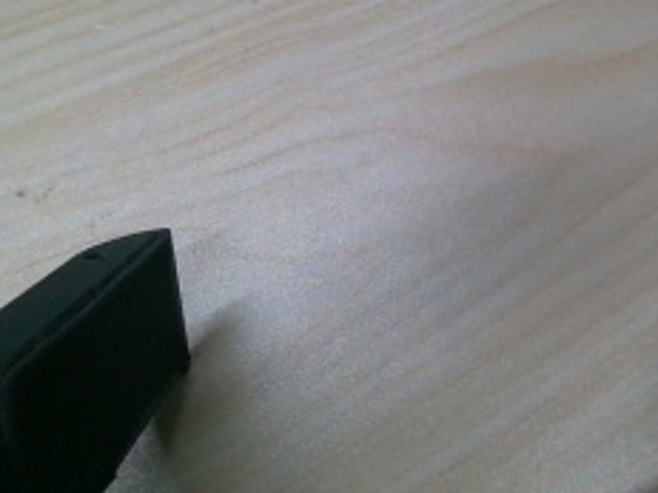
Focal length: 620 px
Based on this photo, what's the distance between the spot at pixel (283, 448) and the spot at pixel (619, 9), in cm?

roughly 10.6 cm

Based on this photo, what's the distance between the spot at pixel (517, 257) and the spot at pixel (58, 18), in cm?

roughly 10.7 cm

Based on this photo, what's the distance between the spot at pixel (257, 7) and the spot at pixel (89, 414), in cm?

roughly 9.1 cm

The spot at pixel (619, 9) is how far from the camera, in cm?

roughly 11.8 cm

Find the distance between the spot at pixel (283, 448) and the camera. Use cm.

roughly 9.5 cm

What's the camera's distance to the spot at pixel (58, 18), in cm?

roughly 13.7 cm

